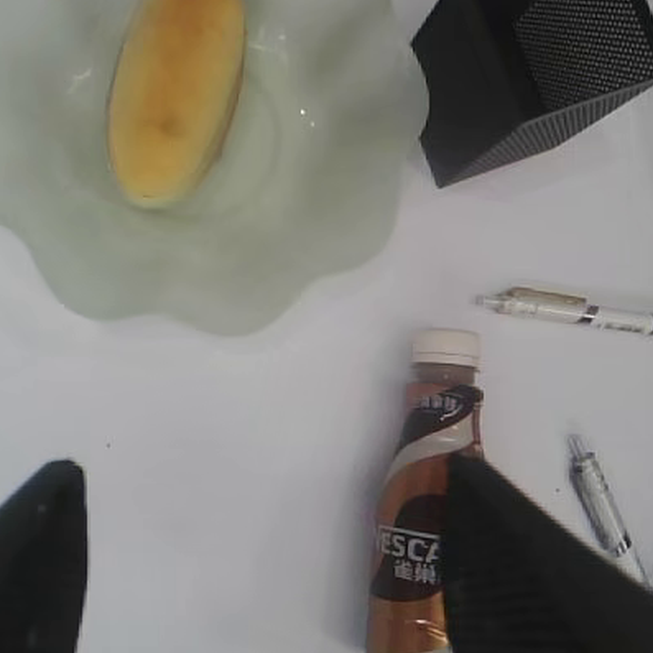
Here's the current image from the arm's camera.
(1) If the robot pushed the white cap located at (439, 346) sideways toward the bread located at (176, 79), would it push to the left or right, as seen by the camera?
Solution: left
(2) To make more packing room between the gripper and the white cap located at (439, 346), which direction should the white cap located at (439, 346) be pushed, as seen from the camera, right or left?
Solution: right
